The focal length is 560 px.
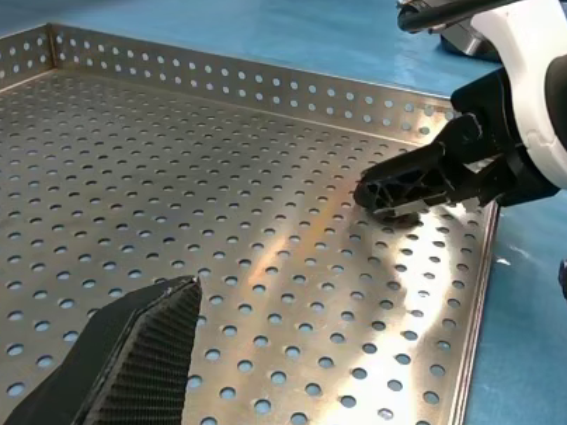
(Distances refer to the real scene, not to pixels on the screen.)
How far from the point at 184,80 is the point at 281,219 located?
19.3 centimetres

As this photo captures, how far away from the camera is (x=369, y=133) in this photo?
15.48 inches

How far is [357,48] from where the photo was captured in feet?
1.885

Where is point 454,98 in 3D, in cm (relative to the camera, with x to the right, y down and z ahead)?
(7.9, -5.3, 25.4)

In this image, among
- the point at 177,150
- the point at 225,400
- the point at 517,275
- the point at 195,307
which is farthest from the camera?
the point at 177,150

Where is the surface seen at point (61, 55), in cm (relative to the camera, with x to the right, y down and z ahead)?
(-18.7, -13.3, 48.8)

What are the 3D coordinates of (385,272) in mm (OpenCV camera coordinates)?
(50, 29, 272)

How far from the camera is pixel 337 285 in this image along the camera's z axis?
264 millimetres

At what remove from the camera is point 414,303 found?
0.831 ft

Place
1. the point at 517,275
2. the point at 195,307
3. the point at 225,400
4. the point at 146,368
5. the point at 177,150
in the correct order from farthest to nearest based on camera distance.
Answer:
the point at 177,150, the point at 517,275, the point at 225,400, the point at 195,307, the point at 146,368

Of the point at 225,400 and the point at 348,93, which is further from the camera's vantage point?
the point at 348,93

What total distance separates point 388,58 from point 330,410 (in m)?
0.421

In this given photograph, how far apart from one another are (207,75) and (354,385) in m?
0.292

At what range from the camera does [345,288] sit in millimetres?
263

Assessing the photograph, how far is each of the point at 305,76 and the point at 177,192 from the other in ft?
0.453

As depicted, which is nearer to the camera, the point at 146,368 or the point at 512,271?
the point at 146,368

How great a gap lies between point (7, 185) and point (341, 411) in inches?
9.25

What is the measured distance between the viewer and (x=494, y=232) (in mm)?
295

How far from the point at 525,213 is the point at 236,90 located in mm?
229

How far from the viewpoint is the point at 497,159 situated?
0.248 meters

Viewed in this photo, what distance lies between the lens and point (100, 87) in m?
0.459

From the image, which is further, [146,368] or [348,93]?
[348,93]

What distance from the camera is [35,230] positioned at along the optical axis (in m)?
0.298
